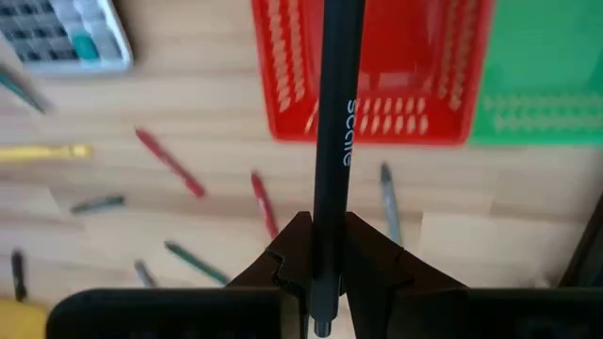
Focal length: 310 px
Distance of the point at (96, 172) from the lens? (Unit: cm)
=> The depth is 32.9 cm.
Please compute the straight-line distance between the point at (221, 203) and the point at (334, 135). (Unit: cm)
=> About 24.7 cm.
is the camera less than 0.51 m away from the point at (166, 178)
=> yes
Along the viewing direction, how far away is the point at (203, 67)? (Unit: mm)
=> Approximately 242 mm.
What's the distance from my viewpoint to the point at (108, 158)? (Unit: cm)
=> 31.5 cm or so.
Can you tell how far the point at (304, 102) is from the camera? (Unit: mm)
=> It's about 219 mm away.
